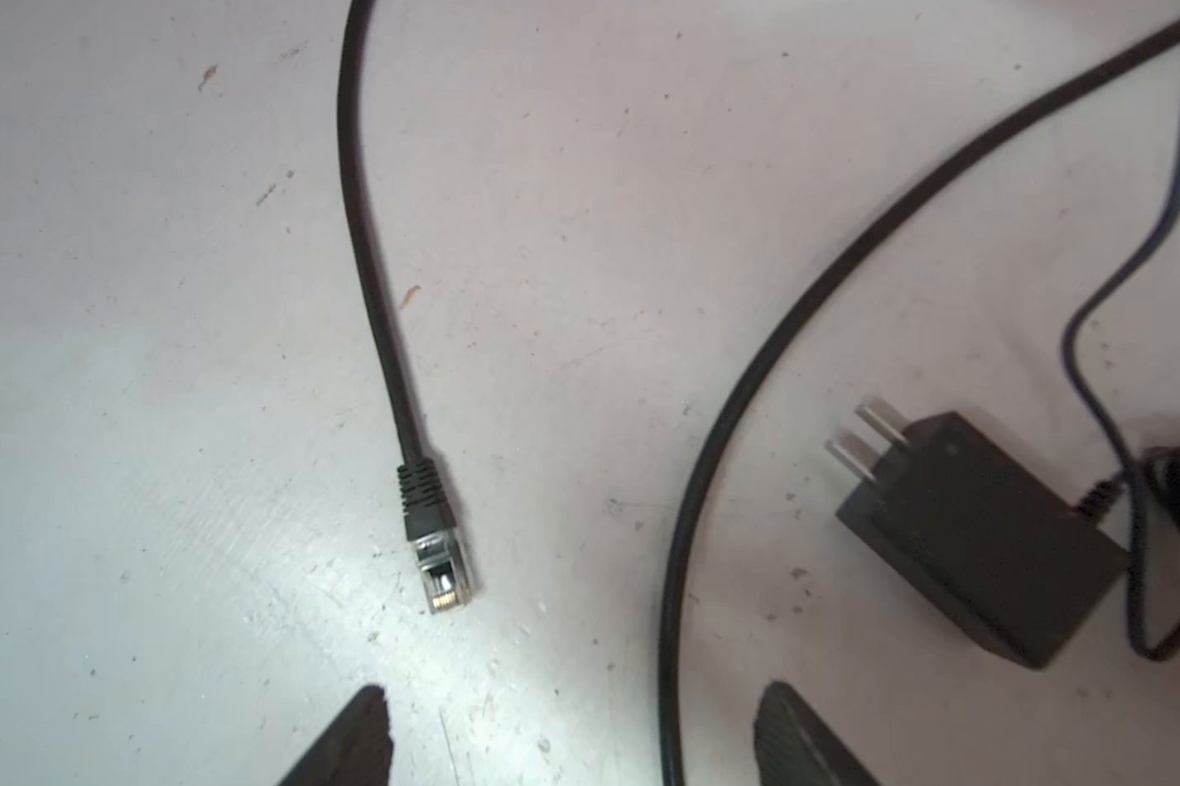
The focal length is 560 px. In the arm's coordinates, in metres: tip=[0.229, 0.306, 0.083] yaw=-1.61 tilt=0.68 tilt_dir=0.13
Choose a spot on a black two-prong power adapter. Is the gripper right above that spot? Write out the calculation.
Black two-prong power adapter: at (979, 538)
Where the gripper would land: (592, 630)
Offset right in the image ~ 0.096 m
Offset up in the image ~ 0.026 m
Image right, in the arm's axes = (cos(yaw), sin(yaw)) = (cos(-1.61), sin(-1.61)) = (-0.039, -0.999)
Image up, in the arm's axes = (-sin(yaw), cos(yaw)) = (0.999, -0.039)
Move = offset right * image right + offset up * image up = 0.096 * (-0.039, -0.999) + 0.026 * (0.999, -0.039) = (0.022, -0.097) m
Target = tip + move = (0.229, 0.306) + (0.022, -0.097) = (0.251, 0.209) m
Length of the move = sqrt(0.022**2 + (-0.097)**2) = 0.099 m
Lined up (within 0.02 m)? 0.099 >= 0.02, so no
